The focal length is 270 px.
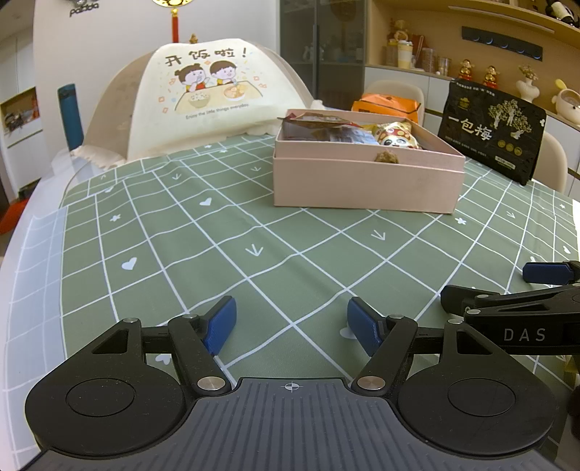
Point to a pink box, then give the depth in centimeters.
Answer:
(366,181), 25.1 centimeters

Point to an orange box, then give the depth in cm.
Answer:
(388, 107), 51.1 cm

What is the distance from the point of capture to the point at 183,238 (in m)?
0.231

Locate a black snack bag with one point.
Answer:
(491,136)

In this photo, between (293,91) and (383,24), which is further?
(383,24)

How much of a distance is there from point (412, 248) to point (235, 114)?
396mm

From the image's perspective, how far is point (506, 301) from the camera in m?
0.101

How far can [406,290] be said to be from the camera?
0.594 ft

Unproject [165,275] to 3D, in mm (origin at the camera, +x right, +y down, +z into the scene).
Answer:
(-96, 27, 191)

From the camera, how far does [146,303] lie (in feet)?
0.555

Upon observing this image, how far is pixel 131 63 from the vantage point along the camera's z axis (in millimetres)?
495

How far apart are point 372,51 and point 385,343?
5.561ft

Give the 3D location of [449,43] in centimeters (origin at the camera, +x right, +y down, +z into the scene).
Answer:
(89.2, -111.2, 103.2)

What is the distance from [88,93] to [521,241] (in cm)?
202.1

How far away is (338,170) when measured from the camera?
0.246 meters

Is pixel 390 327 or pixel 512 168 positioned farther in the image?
pixel 512 168

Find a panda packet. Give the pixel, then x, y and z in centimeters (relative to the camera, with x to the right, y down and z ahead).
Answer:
(395, 136), at (14.2, -14.2, 33.2)

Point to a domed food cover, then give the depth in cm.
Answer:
[203, 94], 44.1 cm

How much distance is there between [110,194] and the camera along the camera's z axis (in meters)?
0.311

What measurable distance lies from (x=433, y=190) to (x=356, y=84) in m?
1.517

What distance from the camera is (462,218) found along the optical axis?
263 mm

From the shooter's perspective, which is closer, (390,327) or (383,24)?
(390,327)
